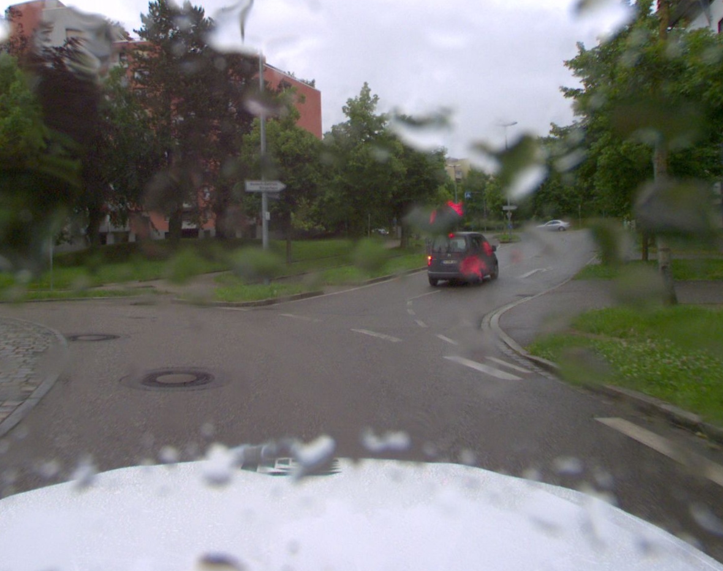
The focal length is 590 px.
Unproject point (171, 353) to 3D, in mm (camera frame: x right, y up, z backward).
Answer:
(-2627, -903, -7889)

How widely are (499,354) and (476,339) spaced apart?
1.48 meters

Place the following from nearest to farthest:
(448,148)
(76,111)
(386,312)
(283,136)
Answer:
(386,312), (283,136), (76,111), (448,148)

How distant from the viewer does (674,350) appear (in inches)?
293

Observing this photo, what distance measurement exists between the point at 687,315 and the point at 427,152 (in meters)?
38.7

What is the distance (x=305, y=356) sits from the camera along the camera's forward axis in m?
7.88

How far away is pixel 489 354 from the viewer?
8635 millimetres

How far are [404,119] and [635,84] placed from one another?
3872 cm

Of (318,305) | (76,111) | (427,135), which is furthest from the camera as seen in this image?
(427,135)

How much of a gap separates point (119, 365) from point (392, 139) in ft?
144

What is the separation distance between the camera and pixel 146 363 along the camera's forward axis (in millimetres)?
7155

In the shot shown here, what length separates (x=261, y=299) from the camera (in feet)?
52.7

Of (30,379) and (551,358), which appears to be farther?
(551,358)

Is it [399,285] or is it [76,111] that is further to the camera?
[76,111]

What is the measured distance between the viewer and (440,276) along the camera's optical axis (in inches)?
800

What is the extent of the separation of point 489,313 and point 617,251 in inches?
544

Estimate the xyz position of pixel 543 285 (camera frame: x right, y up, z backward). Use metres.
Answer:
(5.73, 0.09, -20.50)

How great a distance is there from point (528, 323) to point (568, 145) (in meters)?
14.0

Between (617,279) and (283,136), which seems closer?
(617,279)

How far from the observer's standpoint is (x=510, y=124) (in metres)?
53.6

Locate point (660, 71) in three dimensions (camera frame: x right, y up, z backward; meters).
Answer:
(4.80, 3.51, -10.28)

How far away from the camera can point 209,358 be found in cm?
771

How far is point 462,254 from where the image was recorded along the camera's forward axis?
2005 centimetres
